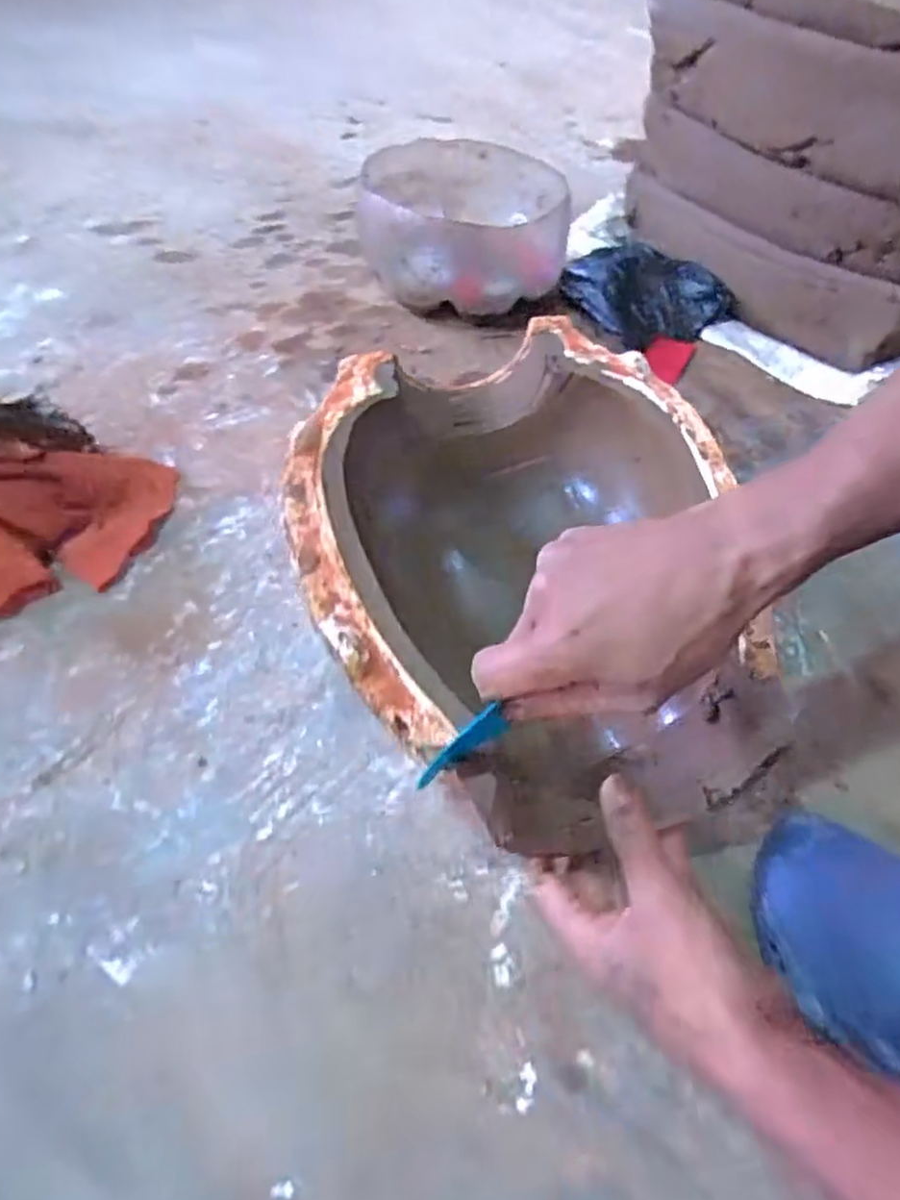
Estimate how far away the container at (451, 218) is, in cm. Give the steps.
Opposite edges: (357, 222), (571, 222)
Actual size ≈ 25.9 cm
Size in pixels = 571 - 357 = 214 px
Focal length ≈ 740 px
Depth = focal length · actual size / size in pixels = 740 · 25.9 / 214 = 89.6 cm
